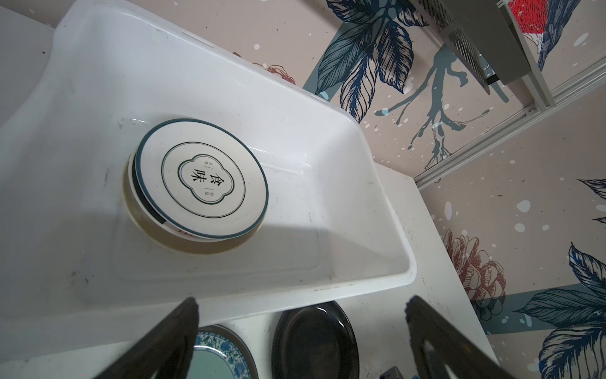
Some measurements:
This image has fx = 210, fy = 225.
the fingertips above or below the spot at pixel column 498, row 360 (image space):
above
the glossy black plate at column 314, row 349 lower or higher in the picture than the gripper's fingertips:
lower
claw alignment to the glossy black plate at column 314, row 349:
21 mm right / 255 mm down
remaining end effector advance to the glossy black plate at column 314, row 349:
117 mm
